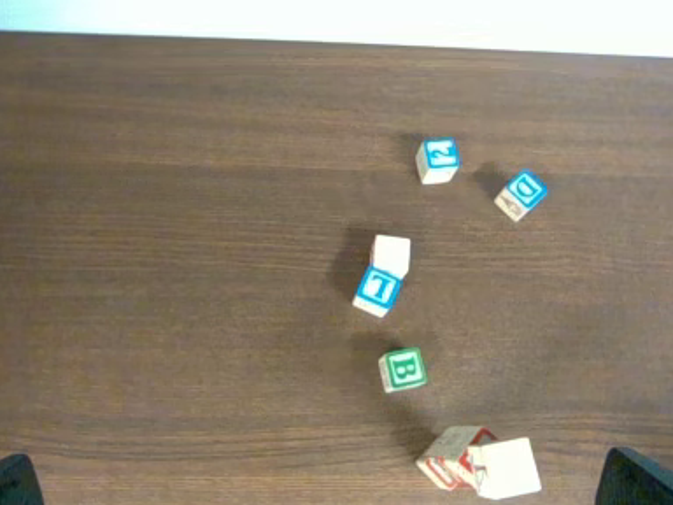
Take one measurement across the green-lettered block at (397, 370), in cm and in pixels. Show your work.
Actual size: about 3.6 cm
Opposite edges: (381, 375), (423, 364)
Size in pixels = sqrt((423 - 381)^2 + (375 - 364)^2) = 43 px
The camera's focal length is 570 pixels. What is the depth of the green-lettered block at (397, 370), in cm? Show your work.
Depth = focal length * actual size / size in pixels = 570 * 3.6 / 43 = 47.7 cm
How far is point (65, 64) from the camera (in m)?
0.566
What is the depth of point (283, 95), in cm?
57.3
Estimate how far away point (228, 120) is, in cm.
56.1
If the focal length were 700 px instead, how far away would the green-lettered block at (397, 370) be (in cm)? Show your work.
Depth = focal length * actual size / size in pixels = 700 * 3.6 / 43 = 58.6 cm
